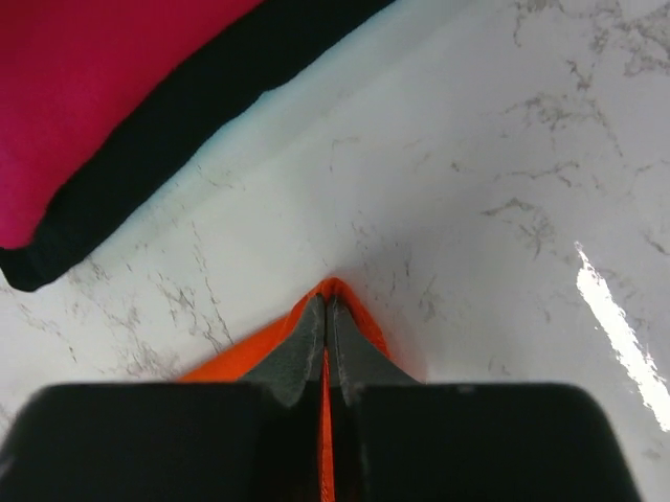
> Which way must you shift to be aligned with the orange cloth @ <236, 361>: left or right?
Left.
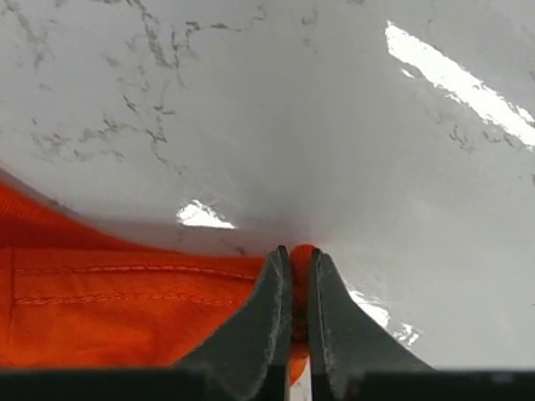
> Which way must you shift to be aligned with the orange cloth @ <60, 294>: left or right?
Left.
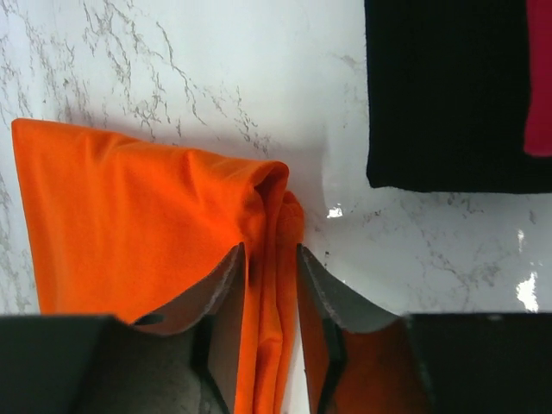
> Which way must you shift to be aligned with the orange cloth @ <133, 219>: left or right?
Left.
